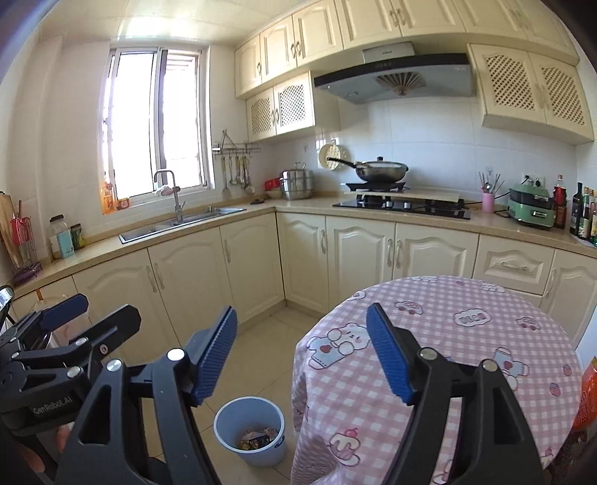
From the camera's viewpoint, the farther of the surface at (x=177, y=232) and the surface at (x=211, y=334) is the surface at (x=177, y=232).
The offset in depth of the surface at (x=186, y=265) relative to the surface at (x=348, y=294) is -230mm.
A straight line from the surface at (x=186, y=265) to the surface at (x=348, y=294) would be 928mm long.
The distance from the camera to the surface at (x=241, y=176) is 1911mm.
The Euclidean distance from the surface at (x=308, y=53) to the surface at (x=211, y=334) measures 1693mm.
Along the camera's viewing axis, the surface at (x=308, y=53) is 1118mm out.
